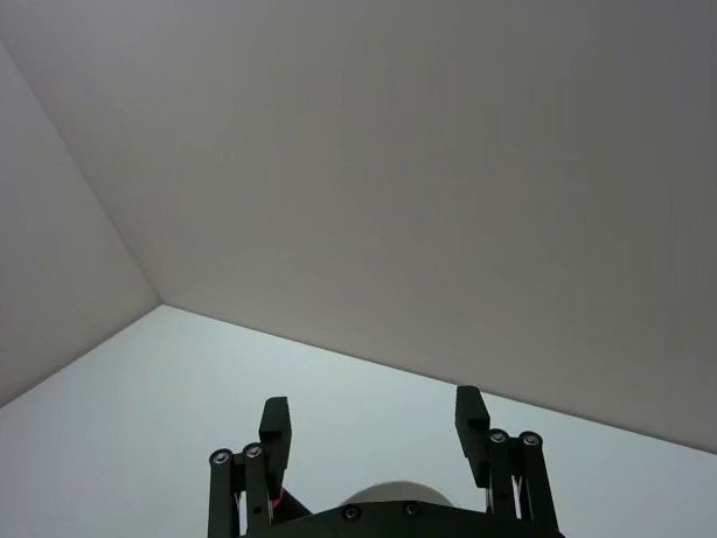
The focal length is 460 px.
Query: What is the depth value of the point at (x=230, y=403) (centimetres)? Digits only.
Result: 53.5
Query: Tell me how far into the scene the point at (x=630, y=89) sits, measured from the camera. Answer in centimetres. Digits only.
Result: 22.7
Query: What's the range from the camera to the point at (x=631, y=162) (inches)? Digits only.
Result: 9.6
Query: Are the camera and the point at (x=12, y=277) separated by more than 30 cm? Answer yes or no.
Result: yes
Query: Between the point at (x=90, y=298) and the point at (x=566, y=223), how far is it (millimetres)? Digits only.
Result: 781
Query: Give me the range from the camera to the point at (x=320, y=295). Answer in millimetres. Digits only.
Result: 528
